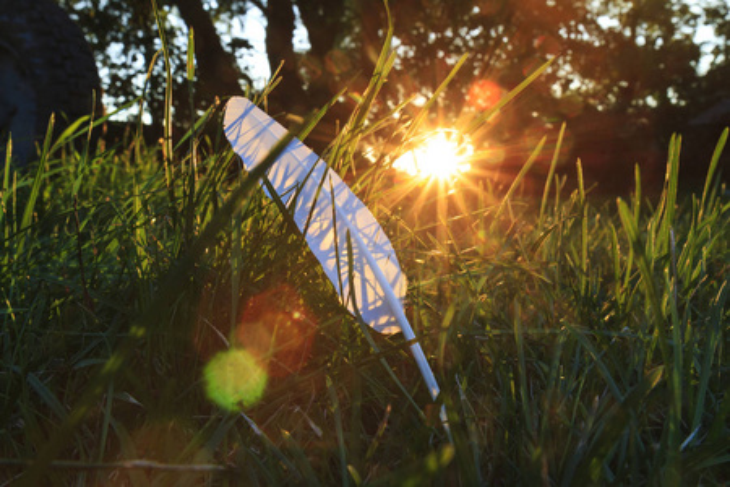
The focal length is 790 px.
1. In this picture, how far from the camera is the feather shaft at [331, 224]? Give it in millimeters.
Roughly 297 mm
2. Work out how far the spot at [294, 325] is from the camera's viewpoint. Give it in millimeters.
Roughly 295 mm
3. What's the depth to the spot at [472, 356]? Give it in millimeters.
Roughly 292 mm
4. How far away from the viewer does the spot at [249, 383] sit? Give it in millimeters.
Roughly 269 mm
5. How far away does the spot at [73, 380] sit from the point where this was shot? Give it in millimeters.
Roughly 274 mm
